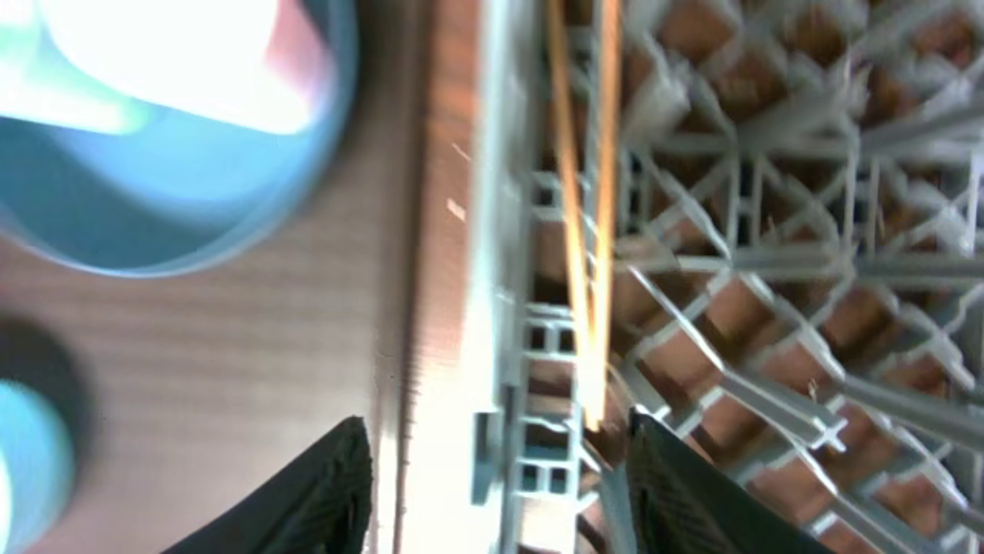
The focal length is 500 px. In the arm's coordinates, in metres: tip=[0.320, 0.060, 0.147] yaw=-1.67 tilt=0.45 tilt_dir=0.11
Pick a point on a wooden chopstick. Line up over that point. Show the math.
Wooden chopstick: pixel (572, 171)
Spot straight below the gripper: (511, 377)
Gap right in the picture ≈ 0.024 m
Gap up in the picture ≈ 0.084 m
Picture right, in the arm's axes = (cos(yaw), sin(yaw)) = (cos(-1.67), sin(-1.67)) = (-0.099, -0.995)
Picture up, in the arm's axes = (-sin(yaw), cos(yaw)) = (0.995, -0.099)
Move = gap right × picture right + gap up × picture up = 0.024 × (-0.099, -0.995) + 0.084 × (0.995, -0.099) = (0.081, -0.032) m
Goal = tip + move = (0.320, 0.060) + (0.081, -0.032) = (0.401, 0.028) m
Distance to move = √(0.081² + (-0.032)²) = 0.087 m
Lined up before the move (within 0.02 m)? 0.087 ≥ 0.02, so no
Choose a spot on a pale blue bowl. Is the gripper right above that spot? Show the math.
Pale blue bowl: pixel (148, 202)
Spot straight below the gripper: (511, 377)
Gap right in the picture ≈ -0.200 m
Gap up in the picture ≈ 0.075 m
Picture right, in the arm's axes = (cos(yaw), sin(yaw)) = (cos(-1.67), sin(-1.67)) = (-0.099, -0.995)
Picture up, in the arm's axes = (-sin(yaw), cos(yaw)) = (0.995, -0.099)
Move = gap right × picture right + gap up × picture up = -0.200 × (-0.099, -0.995) + 0.075 × (0.995, -0.099) = (0.094, 0.192) m
Goal = tip + move = (0.320, 0.060) + (0.094, 0.192) = (0.414, 0.252) m
Distance to move = √(0.094² + 0.192²) = 0.214 m
Lined up (within 0.02 m)? 0.214 ≥ 0.02, so no
